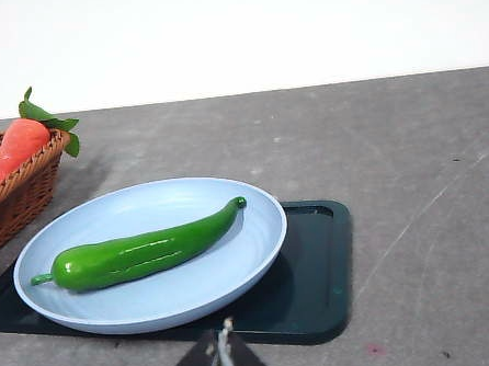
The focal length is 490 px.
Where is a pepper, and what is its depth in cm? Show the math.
Pixel: (87, 266)
Opposite edges: (35, 284), (232, 224)
Apparent size = sqrt((232 - 35)**2 + (284 - 224)**2) = 206 px
True size ~ 15.0 cm
Depth = focal length * true size / apparent size = 490 * 15.0 / 206 = 35.7 cm
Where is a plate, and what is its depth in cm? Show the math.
Pixel: (165, 299)
Opposite edges: (17, 292), (285, 221)
Apparent size = sqrt((285 - 17)**2 + (292 - 221)**2) = 277 px
True size ~ 18.6 cm
Depth = focal length * true size / apparent size = 490 * 18.6 / 277 = 32.9 cm
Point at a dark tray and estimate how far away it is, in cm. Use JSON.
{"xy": [296, 305], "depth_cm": 31.9}
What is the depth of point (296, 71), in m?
0.70
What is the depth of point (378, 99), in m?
0.62
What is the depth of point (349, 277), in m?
0.34
